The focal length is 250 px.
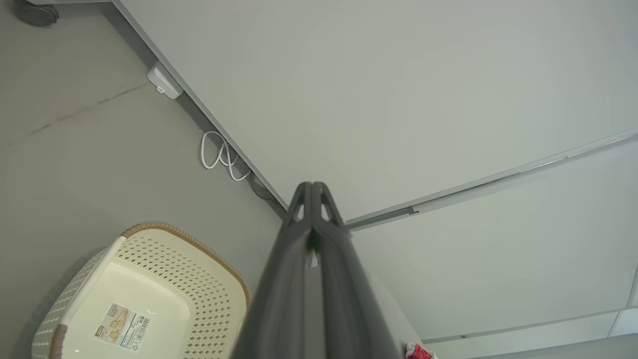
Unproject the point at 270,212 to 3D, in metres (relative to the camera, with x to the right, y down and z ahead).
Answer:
(-0.196, 0.162, 0.962)

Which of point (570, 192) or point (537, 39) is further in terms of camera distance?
point (570, 192)

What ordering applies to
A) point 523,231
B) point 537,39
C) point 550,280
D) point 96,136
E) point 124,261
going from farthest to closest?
point 550,280 > point 523,231 > point 537,39 > point 96,136 > point 124,261

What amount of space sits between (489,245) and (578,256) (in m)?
0.388

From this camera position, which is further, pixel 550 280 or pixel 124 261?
pixel 550 280

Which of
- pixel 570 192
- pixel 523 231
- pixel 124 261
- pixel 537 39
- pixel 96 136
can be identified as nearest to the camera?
pixel 124 261

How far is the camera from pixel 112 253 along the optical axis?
295 mm

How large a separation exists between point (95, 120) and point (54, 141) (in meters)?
0.096

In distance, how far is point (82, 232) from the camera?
1.371 ft

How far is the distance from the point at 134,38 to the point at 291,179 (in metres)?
0.623

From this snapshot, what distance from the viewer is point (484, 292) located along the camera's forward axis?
1150 millimetres

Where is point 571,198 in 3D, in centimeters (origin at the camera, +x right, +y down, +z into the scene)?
(84.5, 9.0, 79.2)

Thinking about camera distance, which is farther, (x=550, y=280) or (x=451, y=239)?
(x=550, y=280)

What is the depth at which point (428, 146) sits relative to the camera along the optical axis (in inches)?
29.12

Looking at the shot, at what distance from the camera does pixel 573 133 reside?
0.672 m

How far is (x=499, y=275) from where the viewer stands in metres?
1.067

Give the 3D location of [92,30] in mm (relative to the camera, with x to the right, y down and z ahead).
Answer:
(-562, -348, 563)

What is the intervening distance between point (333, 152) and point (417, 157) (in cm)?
26.4

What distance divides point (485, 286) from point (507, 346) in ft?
1.647

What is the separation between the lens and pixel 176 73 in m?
0.668

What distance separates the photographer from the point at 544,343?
120.2 centimetres

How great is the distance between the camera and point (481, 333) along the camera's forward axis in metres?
1.395

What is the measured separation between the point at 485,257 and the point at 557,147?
530 millimetres
